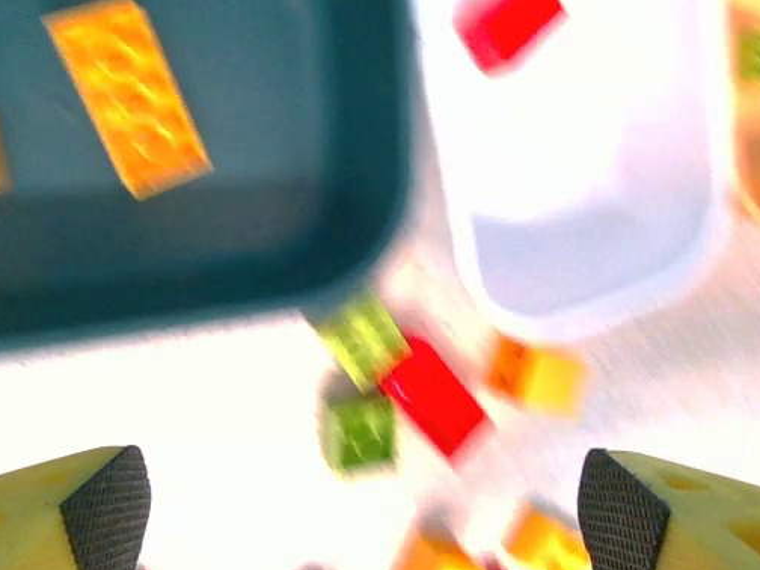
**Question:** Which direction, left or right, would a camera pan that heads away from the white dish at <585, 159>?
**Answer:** left

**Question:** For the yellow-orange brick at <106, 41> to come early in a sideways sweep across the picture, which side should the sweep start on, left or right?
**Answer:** left

